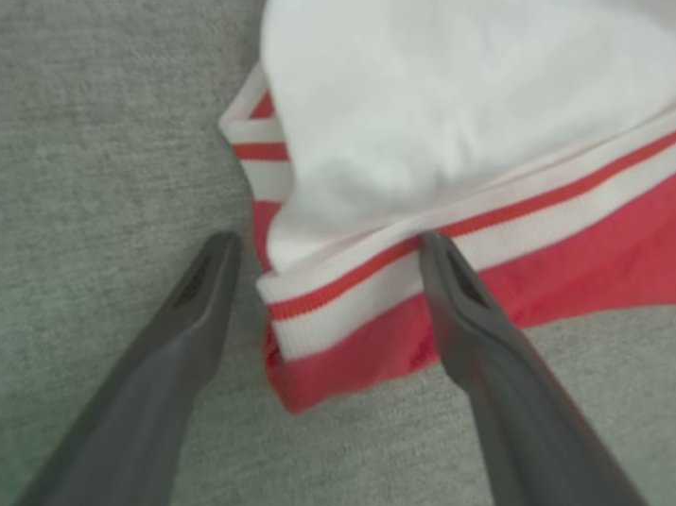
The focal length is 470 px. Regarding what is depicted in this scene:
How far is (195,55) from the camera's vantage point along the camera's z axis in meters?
0.082

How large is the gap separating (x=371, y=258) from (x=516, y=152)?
40 mm

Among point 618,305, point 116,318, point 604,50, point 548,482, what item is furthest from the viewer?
point 618,305

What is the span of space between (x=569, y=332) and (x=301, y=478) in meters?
0.082

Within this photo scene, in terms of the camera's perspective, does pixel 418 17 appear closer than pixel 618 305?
Yes

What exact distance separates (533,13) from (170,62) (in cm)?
7.9

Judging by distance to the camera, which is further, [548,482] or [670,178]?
[670,178]

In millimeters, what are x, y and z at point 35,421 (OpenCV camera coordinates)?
(-58, 33, 87)

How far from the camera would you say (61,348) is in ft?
0.280

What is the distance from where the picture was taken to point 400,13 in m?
0.090

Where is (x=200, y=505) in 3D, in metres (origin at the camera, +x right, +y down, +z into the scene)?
(-0.030, 0.056, 0.103)

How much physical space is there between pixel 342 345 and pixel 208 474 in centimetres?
4.0

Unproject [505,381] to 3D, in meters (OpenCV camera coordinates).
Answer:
(0.025, 0.019, 0.073)

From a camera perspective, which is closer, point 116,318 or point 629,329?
point 116,318

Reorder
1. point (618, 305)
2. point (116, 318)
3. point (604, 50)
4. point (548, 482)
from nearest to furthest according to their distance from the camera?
point (548, 482), point (116, 318), point (604, 50), point (618, 305)

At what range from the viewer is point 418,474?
123 millimetres

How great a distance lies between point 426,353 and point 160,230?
6.7 cm

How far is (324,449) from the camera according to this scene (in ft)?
0.364

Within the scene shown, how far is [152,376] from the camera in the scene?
69 millimetres

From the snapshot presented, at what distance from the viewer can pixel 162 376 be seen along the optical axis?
0.228 ft

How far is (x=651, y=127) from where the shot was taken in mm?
118

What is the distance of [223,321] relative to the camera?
3.40 inches

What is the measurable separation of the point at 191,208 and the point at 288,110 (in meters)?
0.027
